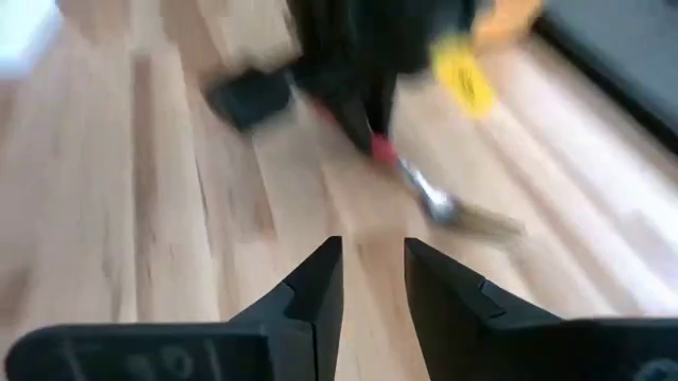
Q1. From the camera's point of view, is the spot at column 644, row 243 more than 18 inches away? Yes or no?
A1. No.

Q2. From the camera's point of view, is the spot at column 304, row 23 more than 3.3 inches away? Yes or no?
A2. Yes.

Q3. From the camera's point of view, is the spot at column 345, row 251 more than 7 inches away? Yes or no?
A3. Yes.

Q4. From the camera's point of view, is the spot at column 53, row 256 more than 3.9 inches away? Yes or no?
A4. Yes.

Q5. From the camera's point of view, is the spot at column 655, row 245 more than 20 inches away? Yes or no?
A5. No.

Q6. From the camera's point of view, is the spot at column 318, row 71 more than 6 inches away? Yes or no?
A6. Yes.

